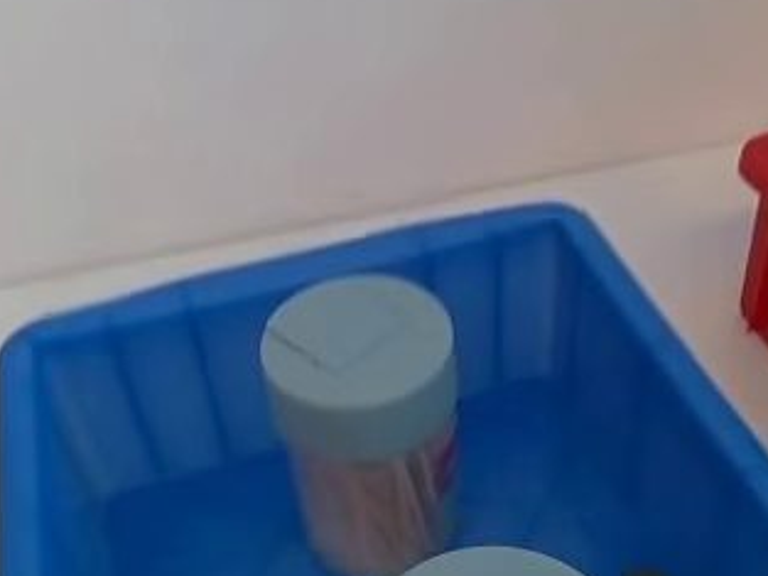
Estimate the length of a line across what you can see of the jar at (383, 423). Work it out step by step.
Actual size: about 4.3 cm
Endpoints: (287, 445), (455, 408)
Size in the image = sqrt((455 - 287)^2 + (445 - 408)^2) = 172 px
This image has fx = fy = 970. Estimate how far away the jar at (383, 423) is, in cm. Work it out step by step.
Depth = focal length * actual size / size in the image = 970 * 4.3 / 172 = 24.2 cm
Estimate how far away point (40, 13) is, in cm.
33.1
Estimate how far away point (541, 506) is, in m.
0.303
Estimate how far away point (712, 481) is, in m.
0.240
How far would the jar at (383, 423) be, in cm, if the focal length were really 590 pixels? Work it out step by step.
Depth = focal length * actual size / size in the image = 590 * 4.3 / 172 = 14.8 cm
